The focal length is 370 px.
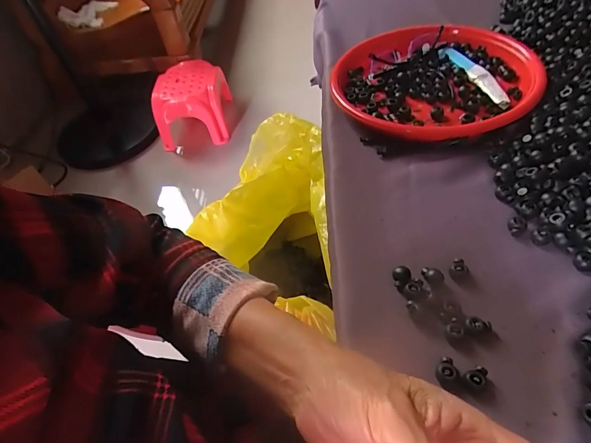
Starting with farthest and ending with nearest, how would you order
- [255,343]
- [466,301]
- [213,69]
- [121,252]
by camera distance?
[213,69] > [466,301] > [121,252] > [255,343]

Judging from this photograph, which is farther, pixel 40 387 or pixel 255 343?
pixel 255 343

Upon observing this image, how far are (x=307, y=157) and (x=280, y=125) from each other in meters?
0.113

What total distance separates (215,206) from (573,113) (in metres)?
0.457

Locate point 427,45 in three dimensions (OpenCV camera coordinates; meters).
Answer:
(0.200, -0.268, 0.574)

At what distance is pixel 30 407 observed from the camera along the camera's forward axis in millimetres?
154

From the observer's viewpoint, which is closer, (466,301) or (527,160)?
(466,301)

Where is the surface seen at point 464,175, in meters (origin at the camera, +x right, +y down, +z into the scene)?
(0.184, -0.051, 0.417)

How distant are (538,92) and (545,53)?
5.20 inches

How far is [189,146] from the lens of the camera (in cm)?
137.8

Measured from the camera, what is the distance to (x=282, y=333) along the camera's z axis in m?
0.249

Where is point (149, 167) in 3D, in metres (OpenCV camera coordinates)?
(-0.628, -0.234, 1.547)

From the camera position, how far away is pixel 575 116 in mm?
412

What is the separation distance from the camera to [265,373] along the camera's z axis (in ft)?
0.810

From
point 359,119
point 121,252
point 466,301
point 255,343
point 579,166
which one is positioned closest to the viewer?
point 255,343

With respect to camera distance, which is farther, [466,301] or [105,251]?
[466,301]

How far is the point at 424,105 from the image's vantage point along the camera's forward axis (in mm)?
499

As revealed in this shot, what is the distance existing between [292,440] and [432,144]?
347 millimetres

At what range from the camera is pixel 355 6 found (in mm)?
806

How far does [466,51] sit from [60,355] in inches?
24.69

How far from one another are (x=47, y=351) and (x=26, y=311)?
28 millimetres

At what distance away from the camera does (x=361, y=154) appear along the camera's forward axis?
46.1 centimetres

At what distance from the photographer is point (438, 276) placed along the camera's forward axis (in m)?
0.335
